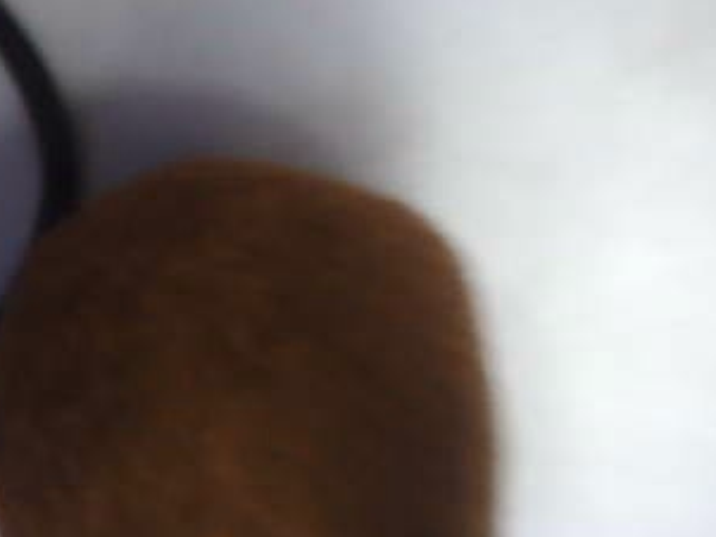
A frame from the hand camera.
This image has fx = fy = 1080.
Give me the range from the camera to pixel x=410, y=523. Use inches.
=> 4.2 inches.
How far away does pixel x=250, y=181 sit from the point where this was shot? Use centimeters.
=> 12.1 centimeters.
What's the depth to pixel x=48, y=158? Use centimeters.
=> 13.8 centimeters.
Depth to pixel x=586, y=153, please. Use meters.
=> 0.145 meters.
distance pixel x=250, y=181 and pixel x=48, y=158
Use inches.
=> 1.3 inches.
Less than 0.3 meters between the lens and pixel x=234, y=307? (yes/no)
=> Yes.
